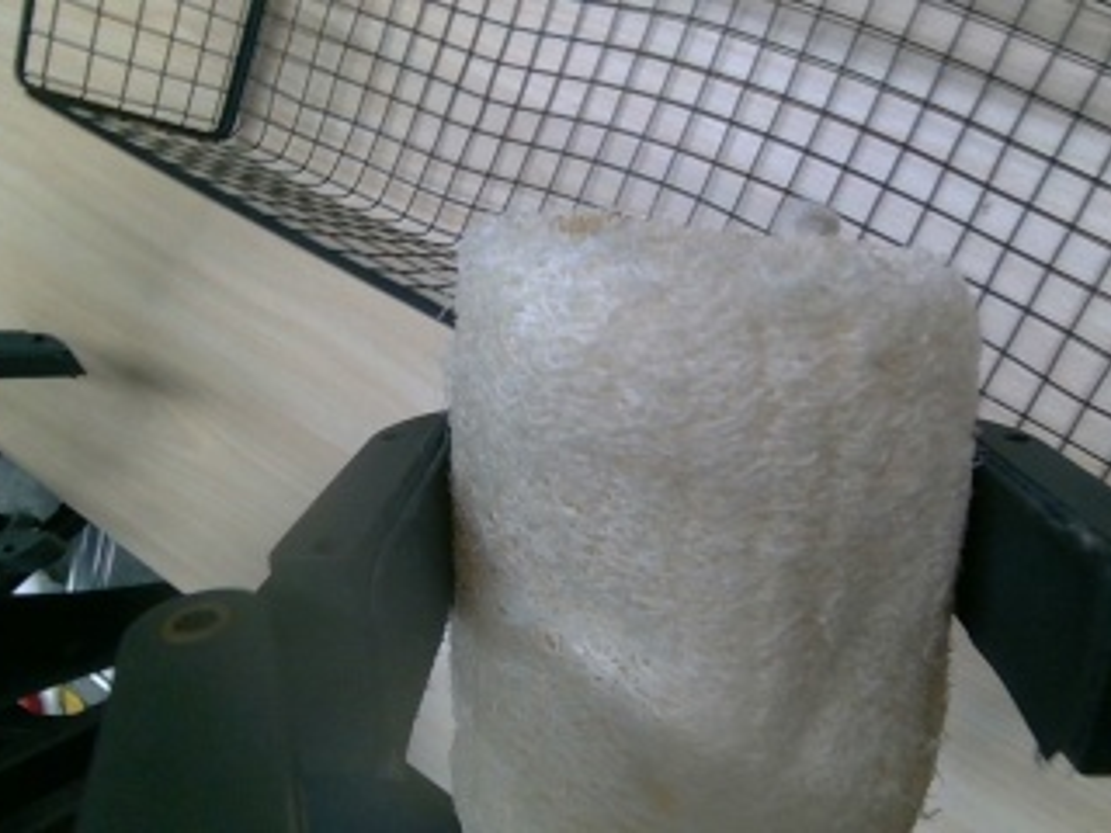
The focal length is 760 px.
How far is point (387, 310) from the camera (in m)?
0.296
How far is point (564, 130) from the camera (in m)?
0.259
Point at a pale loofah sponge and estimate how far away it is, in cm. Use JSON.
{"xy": [713, 383], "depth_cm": 6.6}
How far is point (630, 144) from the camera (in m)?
0.251
